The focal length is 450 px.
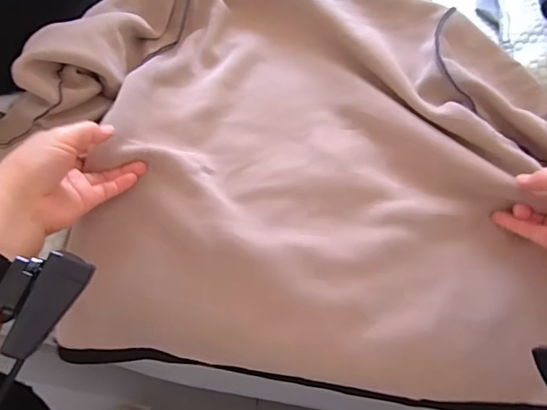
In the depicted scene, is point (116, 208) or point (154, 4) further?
point (154, 4)

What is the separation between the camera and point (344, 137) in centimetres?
51.2

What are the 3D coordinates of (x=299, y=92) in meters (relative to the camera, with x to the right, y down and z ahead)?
(0.029, -0.136, 0.536)

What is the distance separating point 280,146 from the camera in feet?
1.624

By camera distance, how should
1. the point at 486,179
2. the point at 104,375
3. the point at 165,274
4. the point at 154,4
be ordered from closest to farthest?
the point at 165,274
the point at 486,179
the point at 154,4
the point at 104,375

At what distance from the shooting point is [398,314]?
418 mm

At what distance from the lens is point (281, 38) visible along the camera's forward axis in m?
0.568

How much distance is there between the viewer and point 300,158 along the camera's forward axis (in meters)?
0.488

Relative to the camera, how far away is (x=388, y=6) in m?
0.576

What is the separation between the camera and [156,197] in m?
0.421

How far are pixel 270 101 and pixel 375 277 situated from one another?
234 millimetres

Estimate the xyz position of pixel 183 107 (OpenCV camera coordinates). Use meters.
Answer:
(-0.101, -0.110, 0.487)

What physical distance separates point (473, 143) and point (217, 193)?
262mm

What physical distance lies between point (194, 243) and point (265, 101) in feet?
0.662

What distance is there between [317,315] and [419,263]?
0.106 metres

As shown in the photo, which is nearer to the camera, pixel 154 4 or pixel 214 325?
pixel 214 325

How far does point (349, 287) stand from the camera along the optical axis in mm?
424

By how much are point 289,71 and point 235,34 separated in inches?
3.63

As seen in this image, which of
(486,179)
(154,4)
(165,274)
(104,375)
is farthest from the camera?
(104,375)

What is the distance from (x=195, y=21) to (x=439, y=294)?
43.5cm

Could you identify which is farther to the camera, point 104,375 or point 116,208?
point 104,375

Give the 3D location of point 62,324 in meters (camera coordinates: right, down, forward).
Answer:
(-0.197, 0.110, 0.409)

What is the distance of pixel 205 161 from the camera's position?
0.452 meters
